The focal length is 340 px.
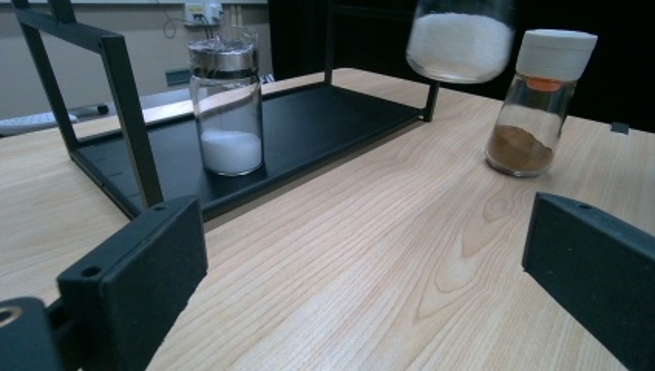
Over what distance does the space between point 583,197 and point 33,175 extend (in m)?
0.58

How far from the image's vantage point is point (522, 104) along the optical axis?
365 millimetres

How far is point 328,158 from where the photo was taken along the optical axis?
0.39 m

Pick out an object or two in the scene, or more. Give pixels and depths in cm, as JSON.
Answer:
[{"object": "white cap", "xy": [556, 56], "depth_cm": 32.8}]

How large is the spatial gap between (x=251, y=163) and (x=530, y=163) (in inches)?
12.34

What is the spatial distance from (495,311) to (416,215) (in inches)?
4.36

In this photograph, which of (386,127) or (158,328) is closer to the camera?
(158,328)

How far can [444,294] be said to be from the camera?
23.2 cm

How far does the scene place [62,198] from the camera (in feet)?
1.01

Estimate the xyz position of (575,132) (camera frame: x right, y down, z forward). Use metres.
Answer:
(0.412, -0.090, 0.554)

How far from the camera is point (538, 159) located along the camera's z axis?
14.85 inches

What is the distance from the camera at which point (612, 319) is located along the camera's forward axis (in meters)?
0.07

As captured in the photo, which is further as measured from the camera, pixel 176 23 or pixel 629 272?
pixel 176 23

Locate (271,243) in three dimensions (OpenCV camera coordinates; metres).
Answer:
(-0.045, 0.046, 0.269)

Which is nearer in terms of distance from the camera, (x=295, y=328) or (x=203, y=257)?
(x=203, y=257)

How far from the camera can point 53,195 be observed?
311mm

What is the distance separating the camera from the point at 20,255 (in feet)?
0.80

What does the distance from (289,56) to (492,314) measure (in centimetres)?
159.2
